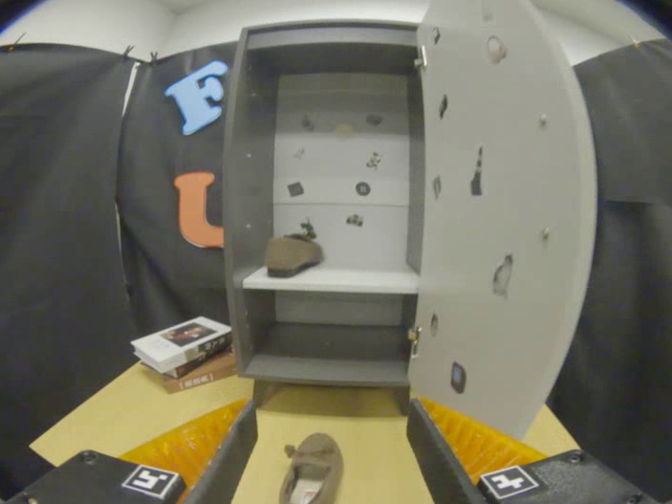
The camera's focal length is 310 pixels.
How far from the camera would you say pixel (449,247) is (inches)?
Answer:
Roughly 16.2 inches
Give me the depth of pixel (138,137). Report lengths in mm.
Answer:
Roughly 921 millimetres
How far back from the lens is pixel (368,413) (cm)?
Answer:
Roughly 59.0 centimetres
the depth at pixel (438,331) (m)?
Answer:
Roughly 0.435 metres
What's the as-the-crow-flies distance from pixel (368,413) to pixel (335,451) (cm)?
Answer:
Roughly 21.8 centimetres
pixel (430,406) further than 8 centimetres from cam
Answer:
Yep
